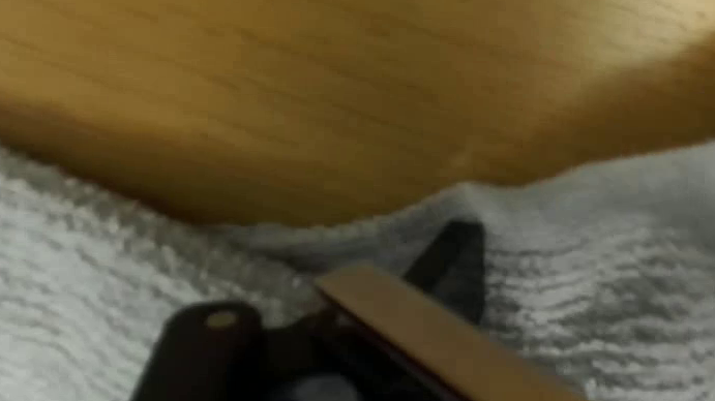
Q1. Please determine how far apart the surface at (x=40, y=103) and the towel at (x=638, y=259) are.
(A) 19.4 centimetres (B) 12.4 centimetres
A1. (B) 12.4 centimetres

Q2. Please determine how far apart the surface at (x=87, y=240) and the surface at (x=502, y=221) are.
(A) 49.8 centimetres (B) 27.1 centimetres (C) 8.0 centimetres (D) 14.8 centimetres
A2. (C) 8.0 centimetres

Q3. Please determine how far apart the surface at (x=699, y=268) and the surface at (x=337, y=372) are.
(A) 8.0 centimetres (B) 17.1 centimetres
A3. (A) 8.0 centimetres

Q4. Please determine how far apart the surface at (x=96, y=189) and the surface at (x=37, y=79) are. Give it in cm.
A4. 2.5 centimetres

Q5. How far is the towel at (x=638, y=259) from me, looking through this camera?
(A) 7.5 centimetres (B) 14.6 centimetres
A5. (B) 14.6 centimetres

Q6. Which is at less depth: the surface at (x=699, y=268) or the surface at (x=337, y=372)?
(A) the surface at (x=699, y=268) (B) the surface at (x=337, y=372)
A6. (B) the surface at (x=337, y=372)

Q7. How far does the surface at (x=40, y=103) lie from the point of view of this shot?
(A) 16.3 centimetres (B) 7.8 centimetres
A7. (A) 16.3 centimetres

